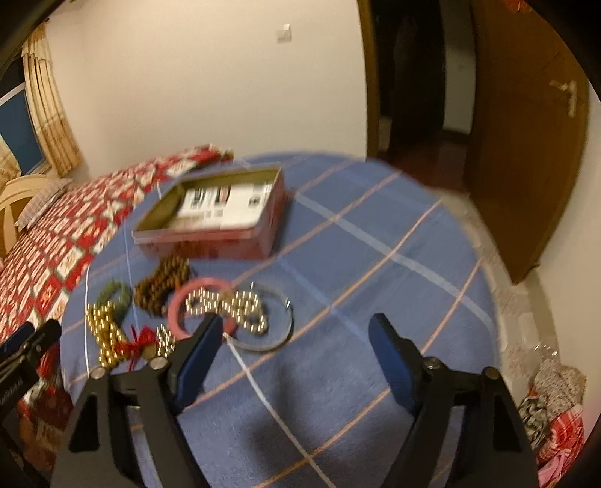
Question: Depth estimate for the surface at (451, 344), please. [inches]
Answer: 5.8 inches.

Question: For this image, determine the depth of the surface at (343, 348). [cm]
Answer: 17.0 centimeters.

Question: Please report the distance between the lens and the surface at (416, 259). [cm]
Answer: 21.6 centimeters.

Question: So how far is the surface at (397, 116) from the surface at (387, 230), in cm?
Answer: 283.1 centimeters.

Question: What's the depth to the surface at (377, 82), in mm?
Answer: 972 millimeters.

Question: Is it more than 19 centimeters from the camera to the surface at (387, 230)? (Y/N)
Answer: Y.

